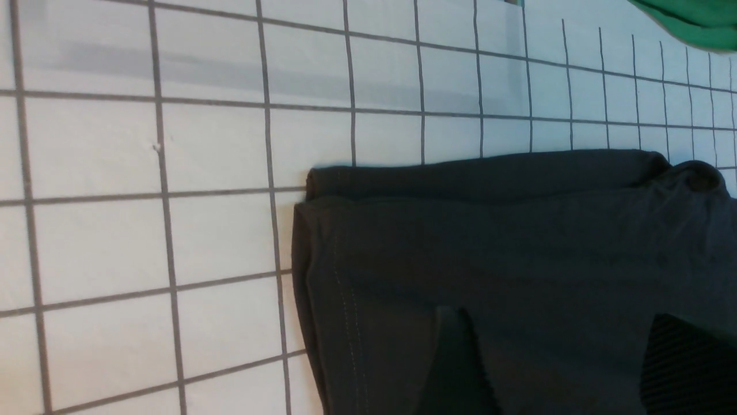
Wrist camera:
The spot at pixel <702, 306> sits 0.470 m from the camera.
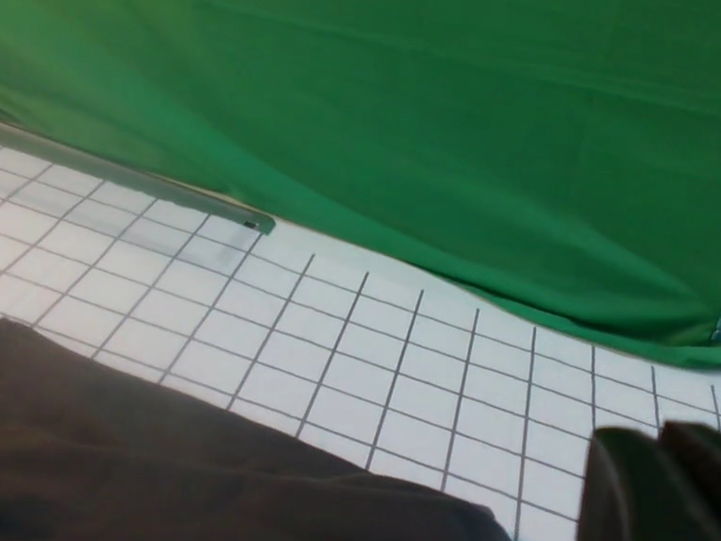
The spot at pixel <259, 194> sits 0.743 m from the camera.
